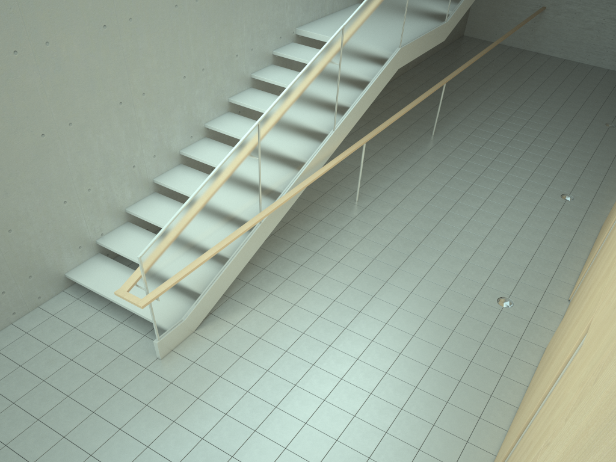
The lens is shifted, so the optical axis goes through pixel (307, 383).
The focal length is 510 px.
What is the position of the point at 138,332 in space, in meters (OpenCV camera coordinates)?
(-1.73, -0.53, 5.21)

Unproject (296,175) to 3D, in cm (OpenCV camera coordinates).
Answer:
(-13, -231, 567)

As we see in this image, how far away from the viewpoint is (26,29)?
4103 millimetres

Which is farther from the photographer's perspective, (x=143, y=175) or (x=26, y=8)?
(x=143, y=175)

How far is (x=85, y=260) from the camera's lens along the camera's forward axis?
563cm

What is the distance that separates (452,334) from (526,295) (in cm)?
122

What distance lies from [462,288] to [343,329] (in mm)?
1637

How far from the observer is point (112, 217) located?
570 centimetres

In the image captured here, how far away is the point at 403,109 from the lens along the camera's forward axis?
716 cm

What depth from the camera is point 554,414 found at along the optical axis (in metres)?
2.43

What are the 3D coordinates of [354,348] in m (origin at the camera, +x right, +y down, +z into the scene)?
(0.47, -0.37, 5.23)

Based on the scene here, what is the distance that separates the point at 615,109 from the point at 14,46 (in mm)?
10429

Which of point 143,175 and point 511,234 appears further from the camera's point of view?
point 511,234

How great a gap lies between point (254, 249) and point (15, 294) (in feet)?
8.02

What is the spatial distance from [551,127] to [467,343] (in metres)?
6.26

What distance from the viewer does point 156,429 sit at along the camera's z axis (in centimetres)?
444

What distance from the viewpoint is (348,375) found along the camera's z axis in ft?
16.3

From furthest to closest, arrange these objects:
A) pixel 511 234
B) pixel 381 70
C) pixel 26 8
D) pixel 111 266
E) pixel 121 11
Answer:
1. pixel 511 234
2. pixel 381 70
3. pixel 111 266
4. pixel 121 11
5. pixel 26 8

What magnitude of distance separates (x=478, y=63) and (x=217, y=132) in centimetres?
778

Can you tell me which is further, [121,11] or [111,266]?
[111,266]

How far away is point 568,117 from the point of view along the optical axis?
31.2 feet

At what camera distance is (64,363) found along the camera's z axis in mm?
4885

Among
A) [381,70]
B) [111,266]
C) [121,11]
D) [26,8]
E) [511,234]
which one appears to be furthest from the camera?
[511,234]
